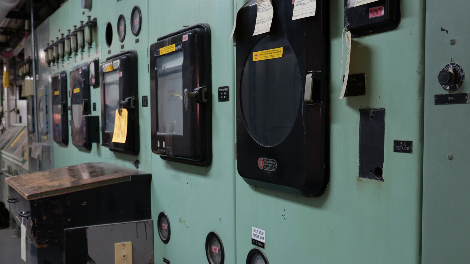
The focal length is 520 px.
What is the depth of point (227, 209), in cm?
164.2
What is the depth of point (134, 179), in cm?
204.2
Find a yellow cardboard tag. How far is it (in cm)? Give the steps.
Position in the image: (120, 127)
Edges: (118, 142), (122, 108)
Size in the image = sqrt((122 - 118)**2 + (142 - 108)**2) = 34 px
Actual size ~ 14.5 cm
Distance from the camera = focal length * actual size / size in the image = 520 * 14.5 / 34 = 221.8 cm
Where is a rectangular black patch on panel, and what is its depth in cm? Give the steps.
Position in the image: (371, 143)
Edges: (370, 178), (372, 108)
Size in the image = sqrt((372 - 370)**2 + (178 - 108)**2) = 70 px
Actual size ~ 16.3 cm
Distance from the camera = focal length * actual size / size in the image = 520 * 16.3 / 70 = 121.1 cm
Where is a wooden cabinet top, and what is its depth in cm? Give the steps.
Position in the image: (72, 179)
Edges: (11, 186), (150, 174)
Size in the image = sqrt((150 - 11)**2 + (186 - 174)**2) = 140 px
Actual size ~ 54.4 cm
Distance from the camera = focal length * actual size / size in the image = 520 * 54.4 / 140 = 202.1 cm
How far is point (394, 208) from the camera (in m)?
1.17
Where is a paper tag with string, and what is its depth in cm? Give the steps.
Position in the image: (347, 59)
Edges: (341, 99), (347, 28)
Size in the image = sqrt((347 - 341)**2 + (99 - 28)**2) = 71 px
Actual size ~ 16.6 cm
Distance from the camera = focal length * actual size / size in the image = 520 * 16.6 / 71 = 121.6 cm
